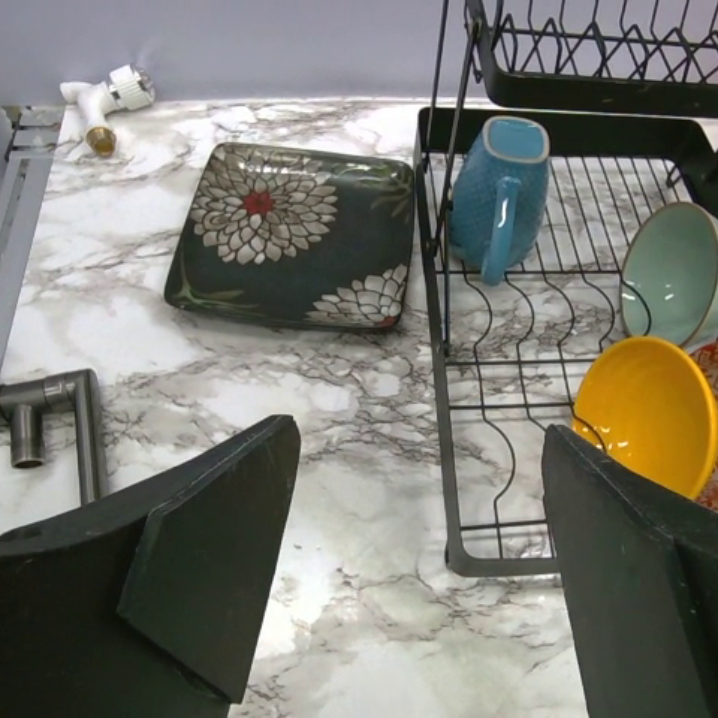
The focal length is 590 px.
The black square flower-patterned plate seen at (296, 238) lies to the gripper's left.
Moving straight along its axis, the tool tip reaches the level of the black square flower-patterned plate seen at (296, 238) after 13.4 in.
